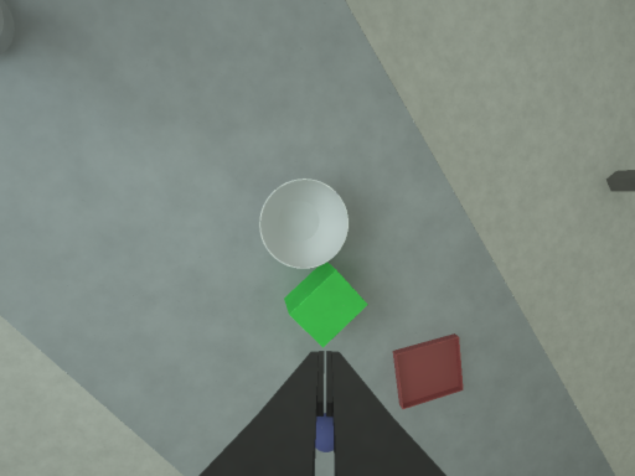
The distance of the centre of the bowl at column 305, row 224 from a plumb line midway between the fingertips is 5.2 cm.
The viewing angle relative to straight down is 15°.
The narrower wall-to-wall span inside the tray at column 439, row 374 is 11.0 cm.
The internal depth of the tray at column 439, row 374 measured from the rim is 1.1 cm.
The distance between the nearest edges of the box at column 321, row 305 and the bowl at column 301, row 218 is 1.6 cm.
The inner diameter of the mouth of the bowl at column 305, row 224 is 12.3 cm.
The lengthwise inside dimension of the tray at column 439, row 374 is 12.6 cm.
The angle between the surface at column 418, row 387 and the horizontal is 0°.
